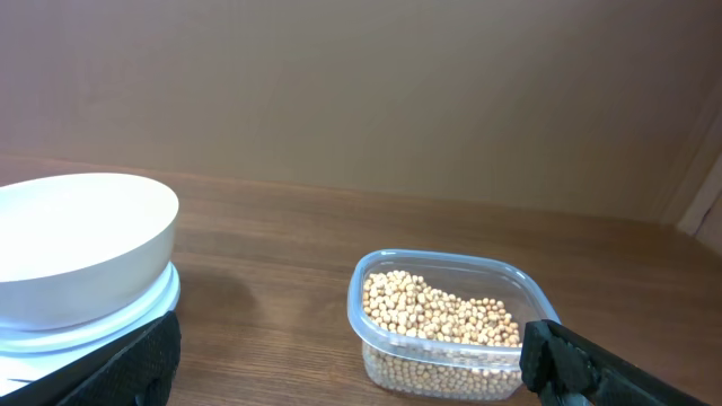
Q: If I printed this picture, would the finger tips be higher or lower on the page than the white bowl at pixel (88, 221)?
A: lower
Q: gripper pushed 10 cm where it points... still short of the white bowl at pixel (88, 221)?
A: yes
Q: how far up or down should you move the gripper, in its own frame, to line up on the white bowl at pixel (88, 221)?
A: down by 9.3 cm
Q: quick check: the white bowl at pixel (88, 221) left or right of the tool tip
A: left
